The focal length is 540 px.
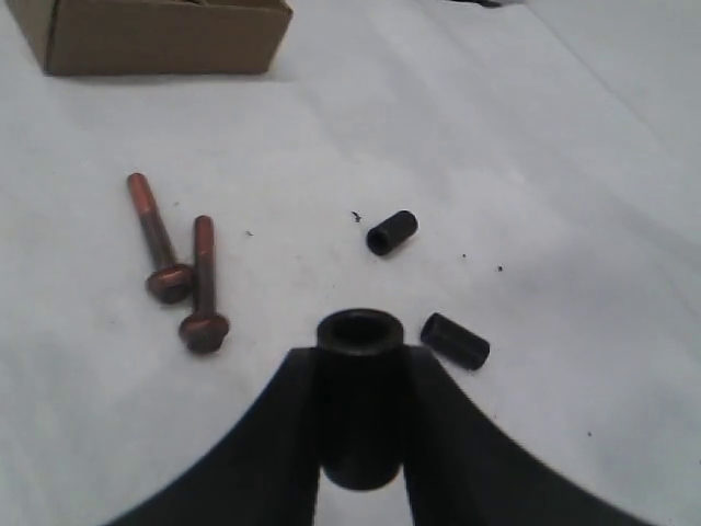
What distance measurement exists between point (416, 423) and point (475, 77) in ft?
1.671

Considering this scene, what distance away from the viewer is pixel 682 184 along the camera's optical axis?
0.622m

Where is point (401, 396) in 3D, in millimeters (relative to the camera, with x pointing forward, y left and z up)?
(107, -10, -31)

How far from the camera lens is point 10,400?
7.08 inches

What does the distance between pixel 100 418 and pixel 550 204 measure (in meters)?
0.373

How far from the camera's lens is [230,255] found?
26.1 cm

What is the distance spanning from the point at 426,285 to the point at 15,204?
207 mm

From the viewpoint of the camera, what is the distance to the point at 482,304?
327mm

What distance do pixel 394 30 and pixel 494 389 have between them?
0.378 m

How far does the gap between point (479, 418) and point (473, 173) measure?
0.357m

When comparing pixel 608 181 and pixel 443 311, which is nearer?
pixel 443 311

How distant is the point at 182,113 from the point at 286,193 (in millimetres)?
75

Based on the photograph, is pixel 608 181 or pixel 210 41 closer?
pixel 210 41

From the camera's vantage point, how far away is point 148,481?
0.183 metres

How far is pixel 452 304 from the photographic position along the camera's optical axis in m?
0.315

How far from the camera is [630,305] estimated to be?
0.403 meters

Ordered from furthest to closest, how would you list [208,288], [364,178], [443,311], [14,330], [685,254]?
[685,254], [364,178], [443,311], [208,288], [14,330]

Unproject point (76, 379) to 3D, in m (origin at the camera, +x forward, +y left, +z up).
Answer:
(0.193, 0.097, -0.050)

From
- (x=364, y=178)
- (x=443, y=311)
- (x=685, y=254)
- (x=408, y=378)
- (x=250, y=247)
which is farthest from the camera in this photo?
(x=685, y=254)

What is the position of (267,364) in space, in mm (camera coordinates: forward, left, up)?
(233, 36, -54)

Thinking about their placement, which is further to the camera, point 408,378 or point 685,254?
point 685,254

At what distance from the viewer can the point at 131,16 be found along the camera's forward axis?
289 mm

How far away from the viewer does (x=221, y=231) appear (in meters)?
0.269
